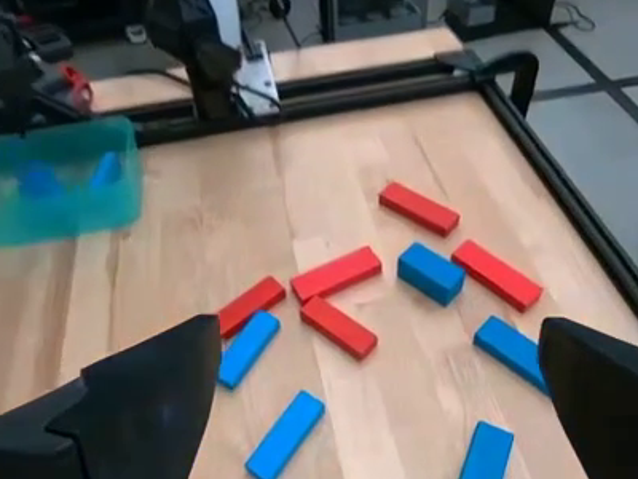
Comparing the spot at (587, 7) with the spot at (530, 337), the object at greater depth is the spot at (587, 7).
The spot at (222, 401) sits 447 mm from the camera.
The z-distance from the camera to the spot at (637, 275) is 483 mm.
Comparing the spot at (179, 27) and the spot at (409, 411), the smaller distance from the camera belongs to the spot at (409, 411).
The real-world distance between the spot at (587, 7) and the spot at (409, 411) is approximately 2867 mm.
